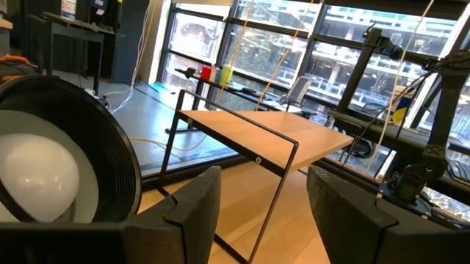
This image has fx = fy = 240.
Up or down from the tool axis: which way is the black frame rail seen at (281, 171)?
Down
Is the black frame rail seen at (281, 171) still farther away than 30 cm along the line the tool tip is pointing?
No
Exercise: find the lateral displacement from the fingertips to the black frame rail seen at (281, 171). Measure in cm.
3.9 cm to the right
